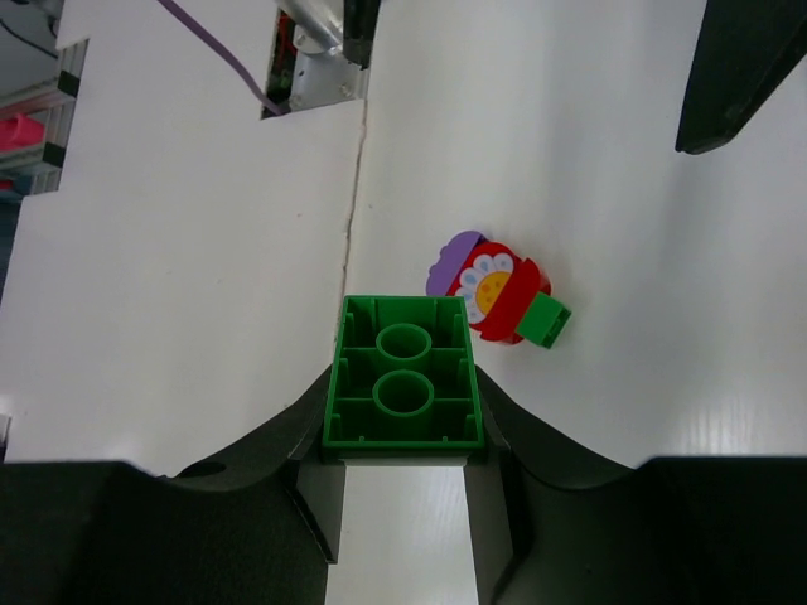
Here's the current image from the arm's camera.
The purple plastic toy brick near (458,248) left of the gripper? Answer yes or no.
no
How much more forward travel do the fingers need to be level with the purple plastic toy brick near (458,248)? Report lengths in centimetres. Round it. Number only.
19
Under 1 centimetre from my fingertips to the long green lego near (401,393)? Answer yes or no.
no
